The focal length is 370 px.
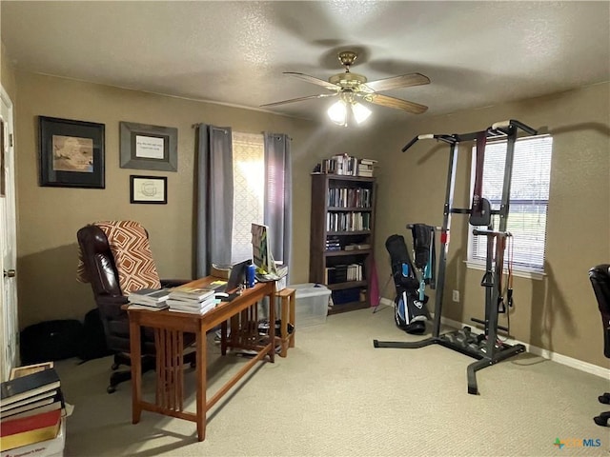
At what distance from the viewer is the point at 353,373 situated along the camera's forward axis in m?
3.00

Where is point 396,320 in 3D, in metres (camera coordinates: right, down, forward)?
(1.03, 1.03, 4.15)

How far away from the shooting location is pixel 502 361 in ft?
10.7

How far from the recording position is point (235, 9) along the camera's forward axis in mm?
1938

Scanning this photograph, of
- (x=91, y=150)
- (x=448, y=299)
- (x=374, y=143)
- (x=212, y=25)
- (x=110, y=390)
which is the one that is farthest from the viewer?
(x=374, y=143)

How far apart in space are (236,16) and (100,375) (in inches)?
108

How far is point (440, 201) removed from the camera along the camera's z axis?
14.2 feet

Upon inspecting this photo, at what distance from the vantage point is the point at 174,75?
3031 millimetres

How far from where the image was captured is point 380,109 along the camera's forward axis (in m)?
4.04

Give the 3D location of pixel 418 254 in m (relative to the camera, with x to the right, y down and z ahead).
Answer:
(1.20, 0.28, 3.89)

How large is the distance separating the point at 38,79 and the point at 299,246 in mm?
3033

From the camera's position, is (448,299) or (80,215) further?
(448,299)

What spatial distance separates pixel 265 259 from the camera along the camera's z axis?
311 centimetres

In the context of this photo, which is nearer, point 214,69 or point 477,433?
point 477,433

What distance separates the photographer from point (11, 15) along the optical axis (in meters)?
2.05

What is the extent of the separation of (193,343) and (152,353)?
1.03ft

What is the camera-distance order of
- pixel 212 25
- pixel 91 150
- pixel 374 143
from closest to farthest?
pixel 212 25, pixel 91 150, pixel 374 143

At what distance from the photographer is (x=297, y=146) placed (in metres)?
4.54

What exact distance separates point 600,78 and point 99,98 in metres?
4.17

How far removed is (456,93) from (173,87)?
259cm

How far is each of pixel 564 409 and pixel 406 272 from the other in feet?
6.42

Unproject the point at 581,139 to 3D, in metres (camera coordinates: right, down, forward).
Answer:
(2.34, -0.75, 3.13)

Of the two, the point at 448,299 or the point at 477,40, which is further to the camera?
the point at 448,299
